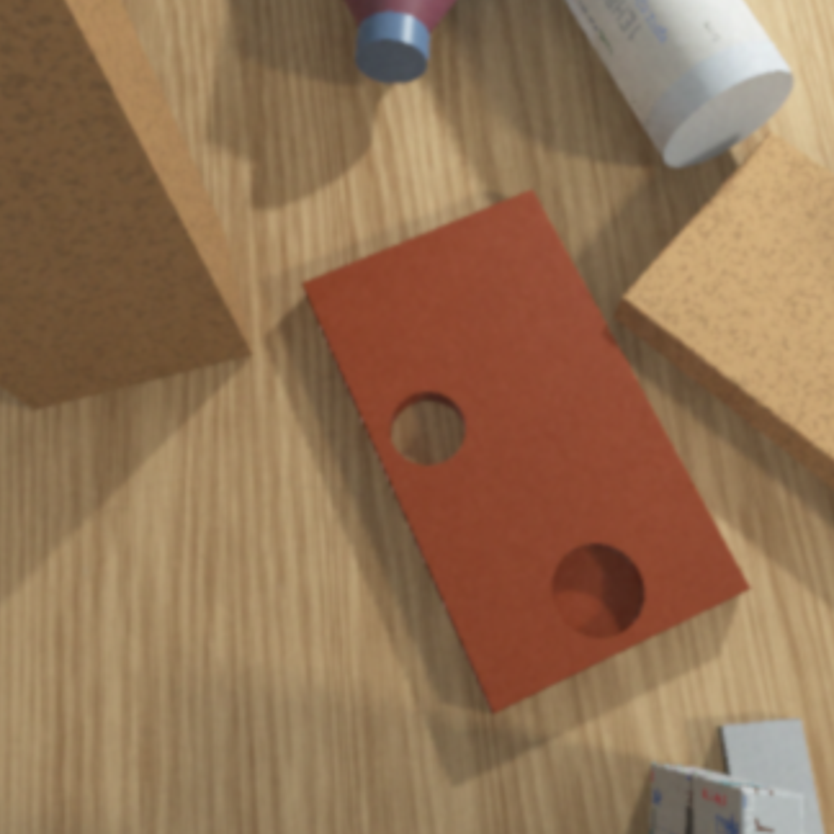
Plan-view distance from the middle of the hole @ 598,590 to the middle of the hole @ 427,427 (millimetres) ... 85
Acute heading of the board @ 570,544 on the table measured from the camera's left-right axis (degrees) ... 66
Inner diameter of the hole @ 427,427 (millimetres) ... 29
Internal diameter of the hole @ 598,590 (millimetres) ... 33
